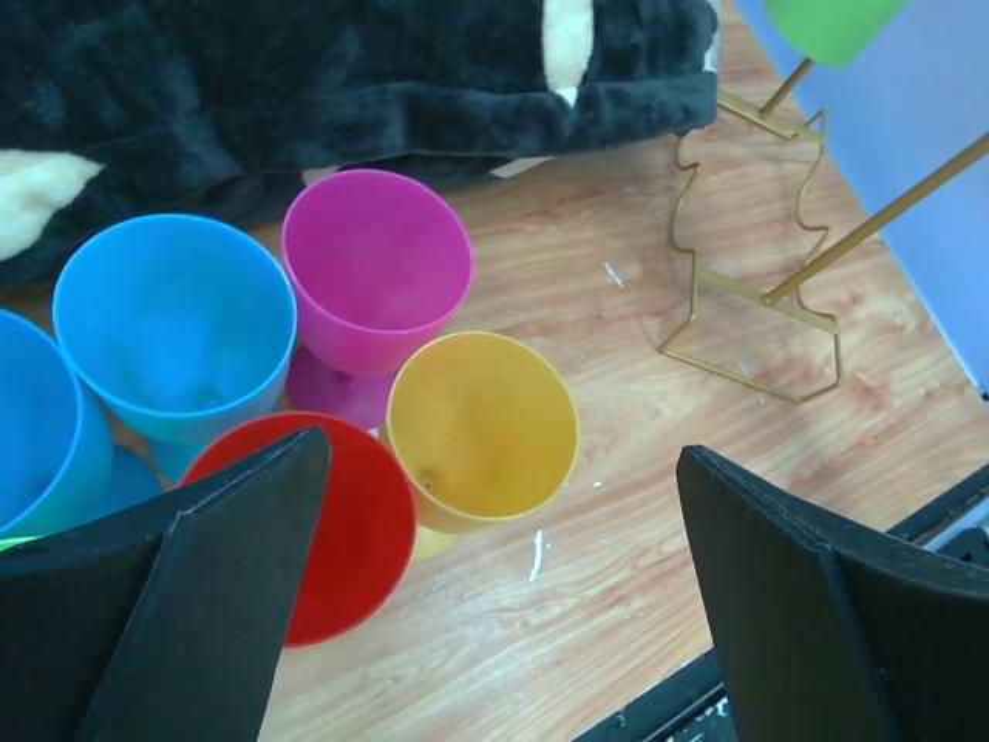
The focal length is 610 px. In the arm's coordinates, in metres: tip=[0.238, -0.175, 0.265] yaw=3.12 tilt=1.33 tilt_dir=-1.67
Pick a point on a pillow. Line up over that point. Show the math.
Pillow: pixel (201, 107)
Going straight down, the gripper lands at: (422, 524)
Offset right in the picture ≈ -0.121 m
Offset up in the picture ≈ 0.185 m
Picture right, in the arm's axes = (cos(yaw), sin(yaw)) = (cos(3.12), sin(3.12)) = (-1.000, 0.022)
Picture up, in the arm's axes = (-sin(yaw), cos(yaw)) = (-0.022, -1.000)
Move = offset right × picture right + offset up × picture up = -0.121 × (-1.000, 0.022) + 0.185 × (-0.022, -1.000) = (0.117, -0.188) m
Target = tip + move = (0.238, -0.175) + (0.117, -0.188) = (0.355, -0.363) m
Distance to move = √(0.117² + (-0.188)²) = 0.221 m
Lined up before the move (within 0.02 m)? 0.221 ≥ 0.02, so no
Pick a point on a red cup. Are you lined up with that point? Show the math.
Red cup: pixel (365, 529)
Going straight down, the gripper lands at: (422, 524)
Offset right in the picture ≈ -0.017 m
Offset up in the picture ≈ 0.004 m
Picture right, in the arm's axes = (cos(yaw), sin(yaw)) = (cos(3.12), sin(3.12)) = (-1.000, 0.022)
Picture up, in the arm's axes = (-sin(yaw), cos(yaw)) = (-0.022, -1.000)
Move = offset right × picture right + offset up × picture up = -0.017 × (-1.000, 0.022) + 0.004 × (-0.022, -1.000) = (0.017, -0.004) m
Target = tip + move = (0.238, -0.175) + (0.017, -0.004) = (0.255, -0.179) m
Distance to move = √(0.017² + (-0.004)²) = 0.017 m
Lined up (within 0.02 m)? 0.017 < 0.02, so yes
